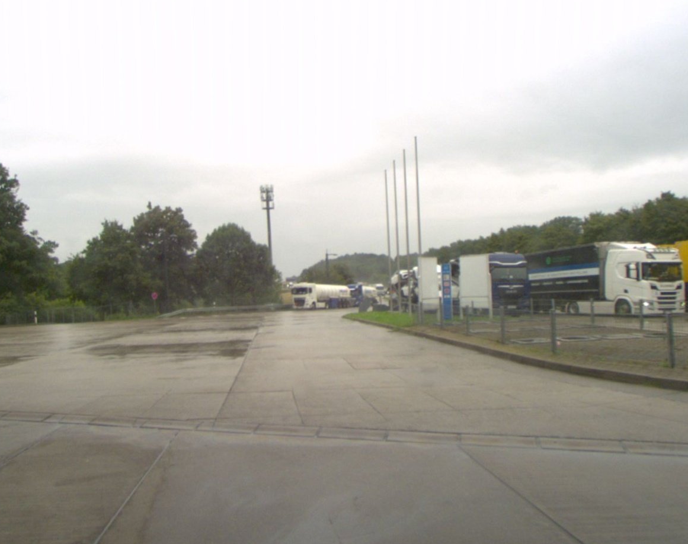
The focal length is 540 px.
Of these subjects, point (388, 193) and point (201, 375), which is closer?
point (201, 375)

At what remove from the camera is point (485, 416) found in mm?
7287

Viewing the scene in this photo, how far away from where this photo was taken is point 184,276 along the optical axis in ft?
189

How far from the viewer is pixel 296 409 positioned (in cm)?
779

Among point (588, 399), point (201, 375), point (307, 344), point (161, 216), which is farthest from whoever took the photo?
point (161, 216)

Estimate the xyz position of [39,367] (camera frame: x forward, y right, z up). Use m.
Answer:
(13.33, -8.14, -2.50)

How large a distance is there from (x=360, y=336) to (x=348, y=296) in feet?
193

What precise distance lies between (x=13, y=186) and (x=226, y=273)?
25.0 metres

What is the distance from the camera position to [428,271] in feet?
81.1

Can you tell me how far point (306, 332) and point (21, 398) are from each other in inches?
643

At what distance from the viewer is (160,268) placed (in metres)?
56.6

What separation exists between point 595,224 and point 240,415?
60.6 m

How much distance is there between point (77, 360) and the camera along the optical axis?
1461cm

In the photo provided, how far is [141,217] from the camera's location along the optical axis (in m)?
61.3

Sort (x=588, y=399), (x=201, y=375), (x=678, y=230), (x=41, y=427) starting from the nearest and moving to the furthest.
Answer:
1. (x=41, y=427)
2. (x=588, y=399)
3. (x=201, y=375)
4. (x=678, y=230)

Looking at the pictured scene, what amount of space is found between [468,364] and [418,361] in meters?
1.24

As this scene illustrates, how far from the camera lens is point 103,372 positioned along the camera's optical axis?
12016 millimetres

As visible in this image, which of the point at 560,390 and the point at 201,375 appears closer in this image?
the point at 560,390

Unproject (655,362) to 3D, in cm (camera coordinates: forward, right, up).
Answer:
(1060, 564, -171)

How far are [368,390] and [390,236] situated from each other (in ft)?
93.6

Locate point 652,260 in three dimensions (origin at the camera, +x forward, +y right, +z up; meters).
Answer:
(28.90, 15.03, 0.49)

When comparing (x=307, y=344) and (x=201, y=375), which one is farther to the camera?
(x=307, y=344)

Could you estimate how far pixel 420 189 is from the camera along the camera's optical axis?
29.9 meters
